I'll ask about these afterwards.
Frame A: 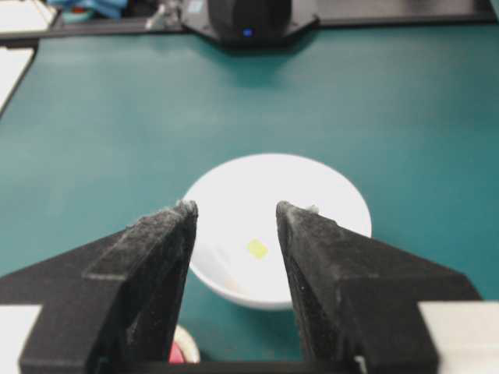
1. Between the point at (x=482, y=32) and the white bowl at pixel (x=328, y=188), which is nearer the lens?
the white bowl at pixel (x=328, y=188)
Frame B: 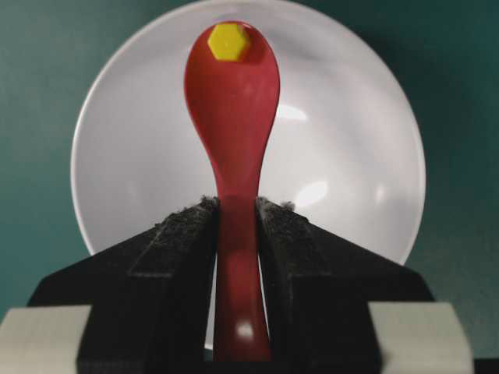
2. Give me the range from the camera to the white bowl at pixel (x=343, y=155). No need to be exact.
approx. 10 inches
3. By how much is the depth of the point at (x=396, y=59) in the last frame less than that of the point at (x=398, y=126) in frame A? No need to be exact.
13 inches
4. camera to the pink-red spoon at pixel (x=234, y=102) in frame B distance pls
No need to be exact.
approx. 7 inches
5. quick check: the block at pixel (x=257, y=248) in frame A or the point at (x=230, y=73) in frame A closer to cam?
the block at pixel (x=257, y=248) in frame A
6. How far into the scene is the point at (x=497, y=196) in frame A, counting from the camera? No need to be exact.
approx. 20 inches
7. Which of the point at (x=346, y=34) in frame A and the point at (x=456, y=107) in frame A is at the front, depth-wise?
the point at (x=456, y=107) in frame A
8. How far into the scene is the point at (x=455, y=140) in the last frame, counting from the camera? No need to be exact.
approx. 10 inches
